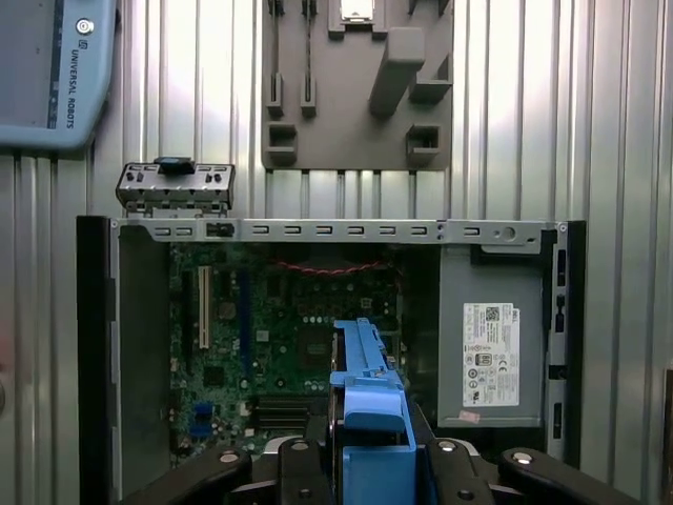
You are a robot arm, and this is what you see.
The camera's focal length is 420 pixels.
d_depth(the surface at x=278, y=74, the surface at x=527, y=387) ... 11.9 cm
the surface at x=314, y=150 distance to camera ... 45.3 cm
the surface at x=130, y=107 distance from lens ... 45.4 cm
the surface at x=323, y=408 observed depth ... 14.3 cm
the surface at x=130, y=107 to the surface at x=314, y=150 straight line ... 20.9 cm
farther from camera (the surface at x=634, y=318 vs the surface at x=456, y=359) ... the surface at x=634, y=318
